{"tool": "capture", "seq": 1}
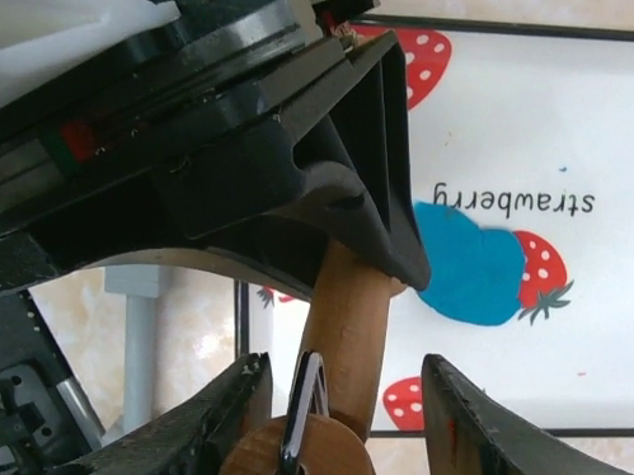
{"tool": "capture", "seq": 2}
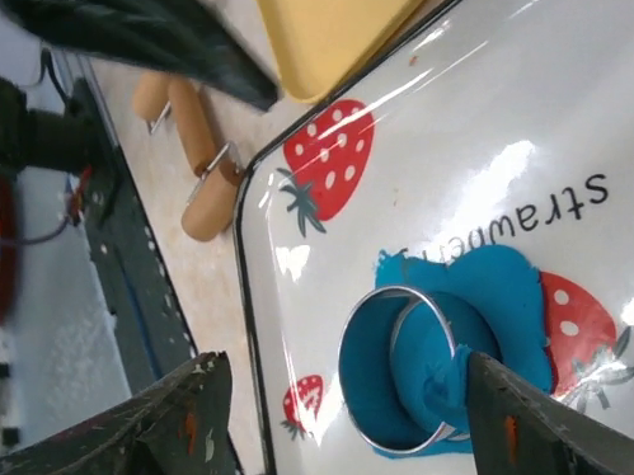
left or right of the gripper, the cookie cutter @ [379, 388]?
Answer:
right
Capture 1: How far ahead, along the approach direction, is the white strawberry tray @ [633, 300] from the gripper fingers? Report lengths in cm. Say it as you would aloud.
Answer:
sixteen centimetres
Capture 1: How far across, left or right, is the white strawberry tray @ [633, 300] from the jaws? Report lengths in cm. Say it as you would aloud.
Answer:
right: twenty centimetres
